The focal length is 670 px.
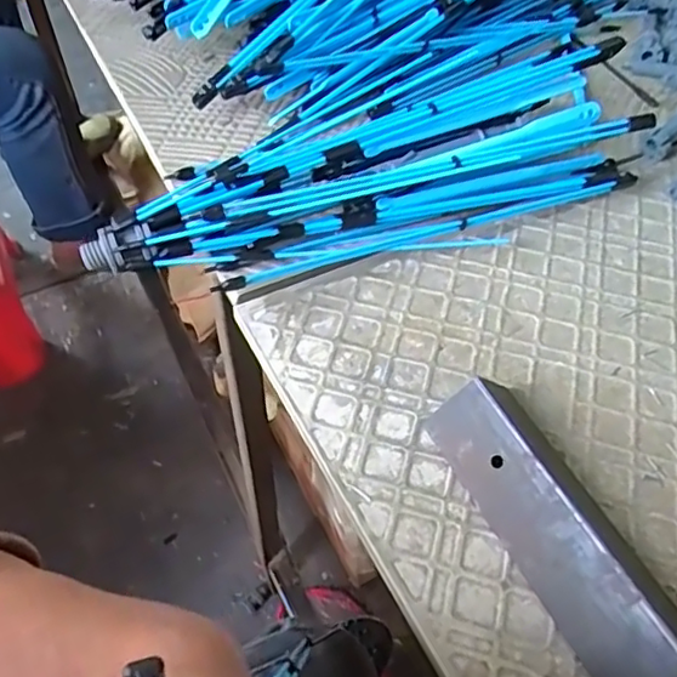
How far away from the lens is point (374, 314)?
1.198 ft

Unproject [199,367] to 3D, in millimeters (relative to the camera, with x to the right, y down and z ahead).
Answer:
(-242, 50, 1172)

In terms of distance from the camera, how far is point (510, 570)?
0.921 ft

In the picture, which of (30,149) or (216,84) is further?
(30,149)

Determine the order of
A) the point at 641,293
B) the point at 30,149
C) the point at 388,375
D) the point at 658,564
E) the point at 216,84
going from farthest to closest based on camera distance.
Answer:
the point at 30,149 → the point at 216,84 → the point at 641,293 → the point at 388,375 → the point at 658,564

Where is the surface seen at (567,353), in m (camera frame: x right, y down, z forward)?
(0.120, 0.008, 0.353)

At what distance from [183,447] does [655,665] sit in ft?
3.296

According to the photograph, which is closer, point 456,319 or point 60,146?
point 456,319

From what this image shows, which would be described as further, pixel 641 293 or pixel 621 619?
pixel 641 293

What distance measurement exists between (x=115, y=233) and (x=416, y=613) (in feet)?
0.773

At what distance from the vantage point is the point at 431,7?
464 mm

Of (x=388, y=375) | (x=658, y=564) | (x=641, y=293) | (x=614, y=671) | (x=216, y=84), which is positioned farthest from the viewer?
(x=216, y=84)

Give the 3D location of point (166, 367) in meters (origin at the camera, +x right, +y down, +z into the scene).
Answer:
(-0.322, 0.053, 1.262)

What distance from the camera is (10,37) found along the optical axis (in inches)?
36.06

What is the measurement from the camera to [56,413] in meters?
1.192

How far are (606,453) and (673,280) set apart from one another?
13.1 cm

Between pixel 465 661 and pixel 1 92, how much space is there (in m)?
0.954

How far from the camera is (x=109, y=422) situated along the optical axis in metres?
1.193

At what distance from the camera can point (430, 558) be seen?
0.284 meters

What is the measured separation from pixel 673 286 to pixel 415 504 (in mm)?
206

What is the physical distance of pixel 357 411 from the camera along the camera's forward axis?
1.071ft

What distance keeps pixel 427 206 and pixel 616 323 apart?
0.123 metres

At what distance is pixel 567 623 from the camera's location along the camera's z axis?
264 mm
